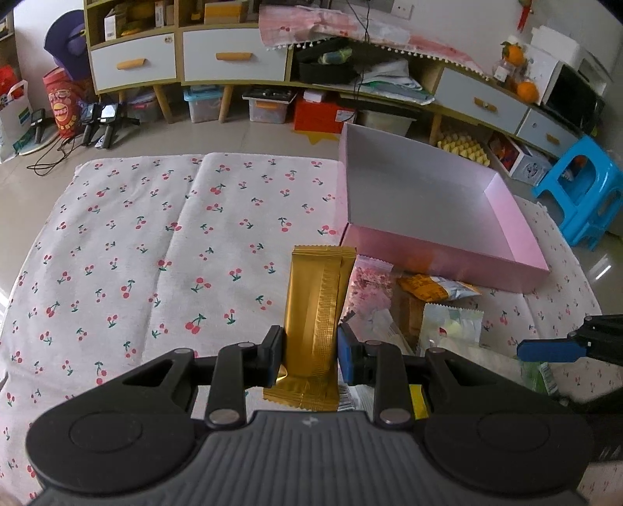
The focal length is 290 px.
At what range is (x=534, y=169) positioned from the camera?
1058 millimetres

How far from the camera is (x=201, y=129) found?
959 millimetres

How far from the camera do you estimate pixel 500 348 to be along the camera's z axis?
0.770ft

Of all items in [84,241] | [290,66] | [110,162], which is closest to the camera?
[84,241]

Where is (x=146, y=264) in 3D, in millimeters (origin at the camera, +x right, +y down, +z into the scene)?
(-147, 0, 233)

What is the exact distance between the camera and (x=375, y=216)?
0.31 m

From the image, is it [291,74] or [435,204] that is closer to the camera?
[435,204]

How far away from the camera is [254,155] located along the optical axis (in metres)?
0.34

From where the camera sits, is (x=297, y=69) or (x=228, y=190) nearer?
(x=228, y=190)

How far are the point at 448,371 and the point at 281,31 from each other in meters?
0.99

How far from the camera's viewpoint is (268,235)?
0.27 meters

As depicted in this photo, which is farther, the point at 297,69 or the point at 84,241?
the point at 297,69

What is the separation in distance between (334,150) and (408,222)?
29.04 inches

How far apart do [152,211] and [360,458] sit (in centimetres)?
29.9

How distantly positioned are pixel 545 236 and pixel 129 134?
132.7cm

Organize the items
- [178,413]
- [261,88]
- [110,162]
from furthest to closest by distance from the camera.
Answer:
[261,88], [110,162], [178,413]

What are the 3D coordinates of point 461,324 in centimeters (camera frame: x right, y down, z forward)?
(12.2, 4.8, 20.6)

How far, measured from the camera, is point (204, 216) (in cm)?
27.4

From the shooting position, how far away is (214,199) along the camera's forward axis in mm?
290

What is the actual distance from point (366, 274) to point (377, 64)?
1.00 meters

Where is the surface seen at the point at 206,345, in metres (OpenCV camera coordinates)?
(-0.076, 0.060, 0.201)

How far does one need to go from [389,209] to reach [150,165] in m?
0.30

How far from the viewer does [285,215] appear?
0.29 m
